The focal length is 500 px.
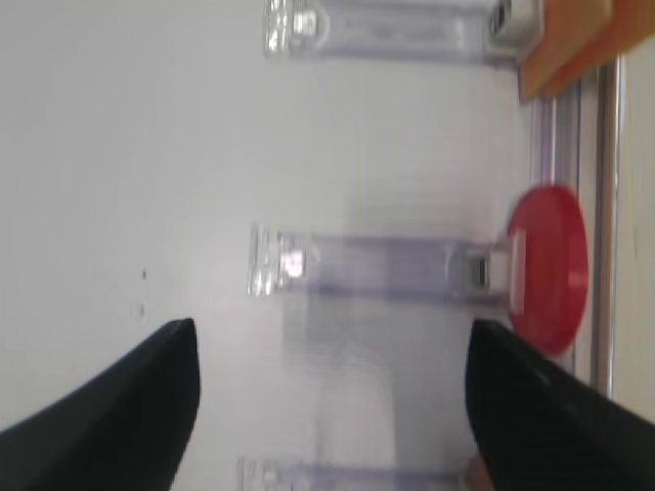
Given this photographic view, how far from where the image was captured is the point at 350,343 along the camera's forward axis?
29.6 centimetres

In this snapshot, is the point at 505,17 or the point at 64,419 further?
the point at 505,17

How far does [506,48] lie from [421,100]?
0.188 feet

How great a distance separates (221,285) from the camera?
0.298 meters

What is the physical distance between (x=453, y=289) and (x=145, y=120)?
0.212 metres

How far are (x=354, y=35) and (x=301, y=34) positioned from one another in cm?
3.3

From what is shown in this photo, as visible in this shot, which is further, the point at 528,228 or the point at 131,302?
the point at 131,302

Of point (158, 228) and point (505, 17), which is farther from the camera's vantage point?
point (158, 228)

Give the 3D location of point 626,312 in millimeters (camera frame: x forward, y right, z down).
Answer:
(299, 176, 53)

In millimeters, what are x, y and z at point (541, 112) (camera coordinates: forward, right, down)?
(307, 129, -67)

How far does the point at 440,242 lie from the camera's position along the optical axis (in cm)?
30.0

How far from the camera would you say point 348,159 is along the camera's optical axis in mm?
305

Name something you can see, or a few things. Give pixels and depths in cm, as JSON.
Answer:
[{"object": "table", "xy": [124, 153], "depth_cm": 30.4}, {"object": "tomato slice", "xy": [548, 268], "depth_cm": 23.3}]

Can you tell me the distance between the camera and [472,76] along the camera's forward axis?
0.310m

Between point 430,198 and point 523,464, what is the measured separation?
0.730ft

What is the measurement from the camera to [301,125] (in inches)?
12.07

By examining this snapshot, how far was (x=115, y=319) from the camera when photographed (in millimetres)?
296

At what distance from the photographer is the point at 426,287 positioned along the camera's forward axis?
298 mm
